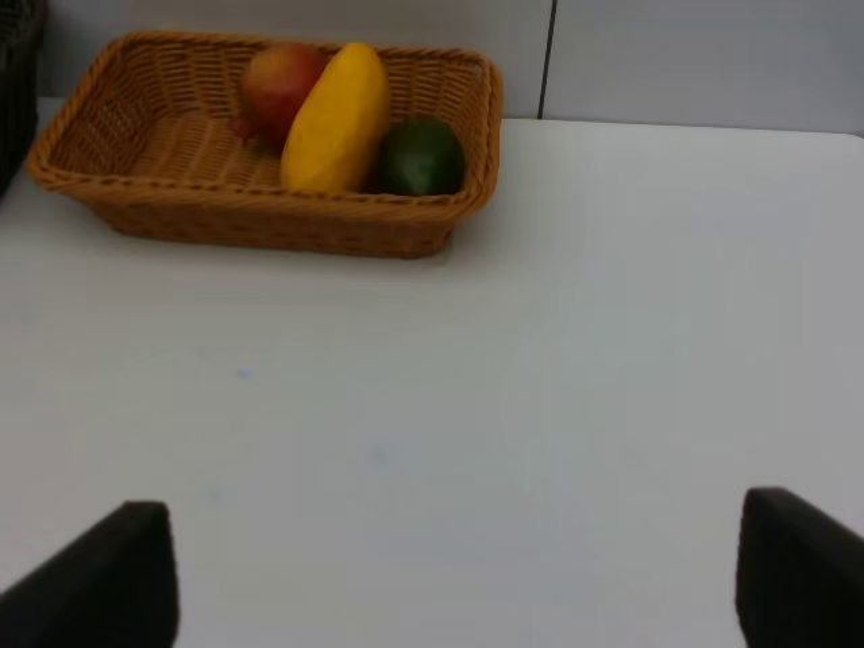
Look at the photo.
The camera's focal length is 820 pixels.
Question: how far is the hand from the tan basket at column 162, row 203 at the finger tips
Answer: about 42.9 cm

